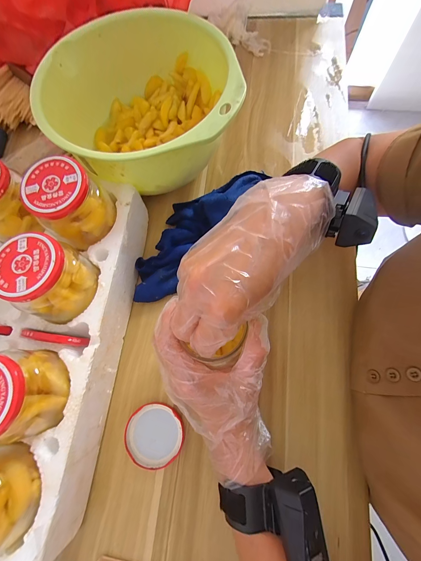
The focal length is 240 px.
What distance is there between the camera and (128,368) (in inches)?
12.27

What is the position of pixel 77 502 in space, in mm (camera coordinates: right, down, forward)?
(-143, 238, 241)

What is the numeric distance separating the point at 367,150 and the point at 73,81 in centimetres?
42.9

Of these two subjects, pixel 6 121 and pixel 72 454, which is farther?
pixel 6 121

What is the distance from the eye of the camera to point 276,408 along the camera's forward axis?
0.290m

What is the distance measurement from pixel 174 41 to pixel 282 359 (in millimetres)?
476

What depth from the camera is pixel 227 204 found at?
13.29 inches

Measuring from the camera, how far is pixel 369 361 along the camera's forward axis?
0.258 metres

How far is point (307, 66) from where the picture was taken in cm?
48.8

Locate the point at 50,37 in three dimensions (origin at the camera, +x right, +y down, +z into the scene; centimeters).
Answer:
(-25.1, -37.8, 40.0)

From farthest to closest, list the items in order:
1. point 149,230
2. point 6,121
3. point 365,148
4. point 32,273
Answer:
point 6,121, point 149,230, point 365,148, point 32,273

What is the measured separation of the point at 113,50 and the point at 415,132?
42.3 centimetres

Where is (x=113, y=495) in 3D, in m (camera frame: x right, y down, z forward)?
(-0.115, 0.257, 0.270)

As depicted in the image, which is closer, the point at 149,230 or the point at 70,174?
the point at 70,174

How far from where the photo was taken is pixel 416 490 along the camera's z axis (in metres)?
0.189

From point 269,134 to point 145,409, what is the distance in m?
0.475

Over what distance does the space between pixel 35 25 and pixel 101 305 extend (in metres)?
0.458

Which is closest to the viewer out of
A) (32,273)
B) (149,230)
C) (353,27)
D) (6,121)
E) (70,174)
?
(32,273)

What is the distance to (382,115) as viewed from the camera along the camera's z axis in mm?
1599

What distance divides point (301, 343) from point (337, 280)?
0.316 ft

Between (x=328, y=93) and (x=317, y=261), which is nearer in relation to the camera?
(x=317, y=261)

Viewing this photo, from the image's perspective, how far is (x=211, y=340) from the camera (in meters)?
0.173

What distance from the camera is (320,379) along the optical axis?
0.987 ft
